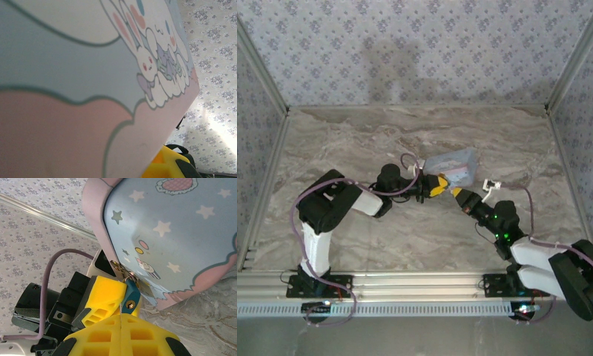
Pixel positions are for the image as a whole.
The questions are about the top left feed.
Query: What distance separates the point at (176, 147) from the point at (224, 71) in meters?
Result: 0.472 m
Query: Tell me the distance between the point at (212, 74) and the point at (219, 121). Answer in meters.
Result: 0.226 m
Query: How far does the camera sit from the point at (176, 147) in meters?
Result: 0.284 m
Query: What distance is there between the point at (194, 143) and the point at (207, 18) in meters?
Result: 0.552 m
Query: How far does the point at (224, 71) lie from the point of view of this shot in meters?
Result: 0.582 m
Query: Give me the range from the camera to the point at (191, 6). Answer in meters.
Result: 0.521 m
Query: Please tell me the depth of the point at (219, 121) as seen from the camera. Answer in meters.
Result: 0.652 m
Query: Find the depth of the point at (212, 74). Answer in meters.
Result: 0.591 m
